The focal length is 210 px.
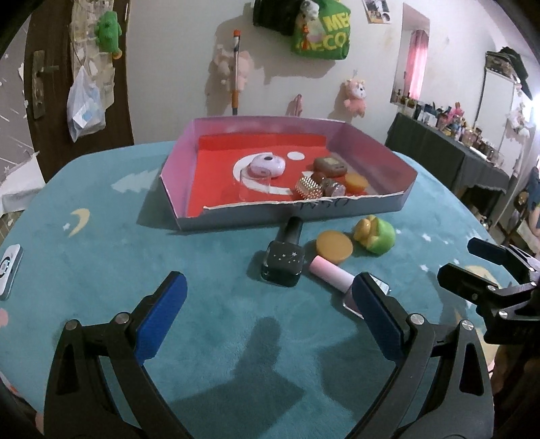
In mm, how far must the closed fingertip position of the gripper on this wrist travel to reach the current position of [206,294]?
66

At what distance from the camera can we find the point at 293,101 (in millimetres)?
1114

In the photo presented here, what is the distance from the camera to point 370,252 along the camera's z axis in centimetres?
20.7

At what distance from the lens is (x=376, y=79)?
1027 mm

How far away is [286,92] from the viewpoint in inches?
42.24

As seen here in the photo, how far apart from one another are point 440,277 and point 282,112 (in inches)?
48.74

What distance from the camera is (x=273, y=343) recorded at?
0.434ft

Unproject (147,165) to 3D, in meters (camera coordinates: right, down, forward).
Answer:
(-0.216, -0.089, 0.322)

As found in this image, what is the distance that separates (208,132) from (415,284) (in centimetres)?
38.9

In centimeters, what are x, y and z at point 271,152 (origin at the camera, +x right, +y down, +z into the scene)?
(0.7, -11.7, 37.7)

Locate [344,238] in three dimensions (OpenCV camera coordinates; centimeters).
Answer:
(7.6, 2.3, 19.9)

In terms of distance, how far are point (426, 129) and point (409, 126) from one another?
0.16 m

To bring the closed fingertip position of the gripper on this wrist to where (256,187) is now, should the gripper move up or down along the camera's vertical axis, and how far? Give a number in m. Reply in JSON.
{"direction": "up", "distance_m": 0.073}

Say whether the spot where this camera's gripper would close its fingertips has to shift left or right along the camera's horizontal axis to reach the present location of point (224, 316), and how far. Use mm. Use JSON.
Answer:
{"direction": "left", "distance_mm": 34}

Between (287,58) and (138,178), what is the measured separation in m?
1.09

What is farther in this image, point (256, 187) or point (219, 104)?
point (219, 104)

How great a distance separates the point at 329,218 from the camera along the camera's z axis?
0.801ft

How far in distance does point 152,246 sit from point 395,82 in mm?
1623

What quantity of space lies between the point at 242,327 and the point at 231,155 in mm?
291

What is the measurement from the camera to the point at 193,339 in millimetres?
128

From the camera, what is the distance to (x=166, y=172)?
0.593 ft

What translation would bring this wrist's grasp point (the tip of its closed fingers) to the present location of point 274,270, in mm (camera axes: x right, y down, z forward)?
(5, 10, 36)

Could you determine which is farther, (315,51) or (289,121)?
(315,51)

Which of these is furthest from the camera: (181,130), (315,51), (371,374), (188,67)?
(181,130)

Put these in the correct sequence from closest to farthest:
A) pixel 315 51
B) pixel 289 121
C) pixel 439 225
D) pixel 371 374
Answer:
pixel 371 374
pixel 439 225
pixel 289 121
pixel 315 51

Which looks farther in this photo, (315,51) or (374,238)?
(315,51)

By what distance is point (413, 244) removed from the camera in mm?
220
